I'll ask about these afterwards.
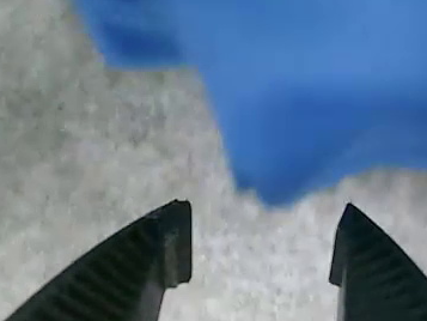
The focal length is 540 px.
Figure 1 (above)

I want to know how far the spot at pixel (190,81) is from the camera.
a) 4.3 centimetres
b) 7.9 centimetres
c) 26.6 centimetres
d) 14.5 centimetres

d) 14.5 centimetres

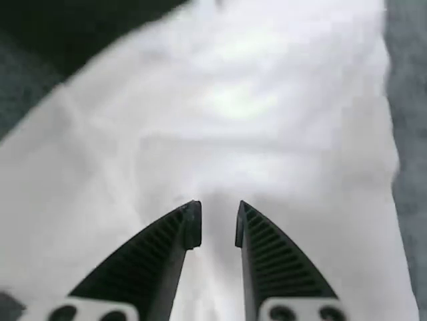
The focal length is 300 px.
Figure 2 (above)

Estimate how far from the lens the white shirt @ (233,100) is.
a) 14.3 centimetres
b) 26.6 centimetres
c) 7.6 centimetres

a) 14.3 centimetres

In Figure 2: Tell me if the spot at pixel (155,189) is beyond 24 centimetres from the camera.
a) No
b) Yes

a) No

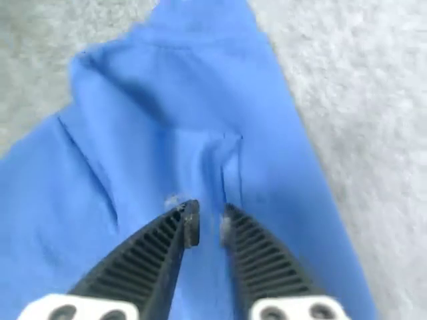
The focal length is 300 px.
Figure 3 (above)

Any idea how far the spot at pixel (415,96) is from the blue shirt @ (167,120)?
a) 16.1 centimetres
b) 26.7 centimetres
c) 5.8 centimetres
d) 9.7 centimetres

a) 16.1 centimetres

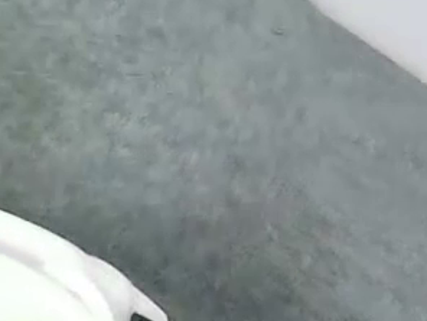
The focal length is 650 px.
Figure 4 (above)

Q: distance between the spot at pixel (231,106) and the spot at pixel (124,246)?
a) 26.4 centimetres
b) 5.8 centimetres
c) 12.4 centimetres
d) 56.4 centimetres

c) 12.4 centimetres

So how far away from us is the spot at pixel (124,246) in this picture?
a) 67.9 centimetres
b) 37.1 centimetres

b) 37.1 centimetres

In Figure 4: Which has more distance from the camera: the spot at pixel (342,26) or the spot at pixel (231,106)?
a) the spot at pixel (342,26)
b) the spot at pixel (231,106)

a) the spot at pixel (342,26)

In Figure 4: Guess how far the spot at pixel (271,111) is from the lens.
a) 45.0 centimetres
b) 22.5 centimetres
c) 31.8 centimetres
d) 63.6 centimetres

a) 45.0 centimetres

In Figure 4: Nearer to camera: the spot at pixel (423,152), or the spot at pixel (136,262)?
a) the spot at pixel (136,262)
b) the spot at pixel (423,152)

a) the spot at pixel (136,262)

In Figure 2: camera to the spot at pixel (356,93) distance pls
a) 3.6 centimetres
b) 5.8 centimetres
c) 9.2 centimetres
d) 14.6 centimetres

d) 14.6 centimetres

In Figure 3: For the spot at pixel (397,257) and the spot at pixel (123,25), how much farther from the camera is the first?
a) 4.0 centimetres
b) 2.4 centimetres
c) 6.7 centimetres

a) 4.0 centimetres

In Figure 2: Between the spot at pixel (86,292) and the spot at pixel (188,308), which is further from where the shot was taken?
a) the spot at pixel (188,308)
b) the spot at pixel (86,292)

a) the spot at pixel (188,308)

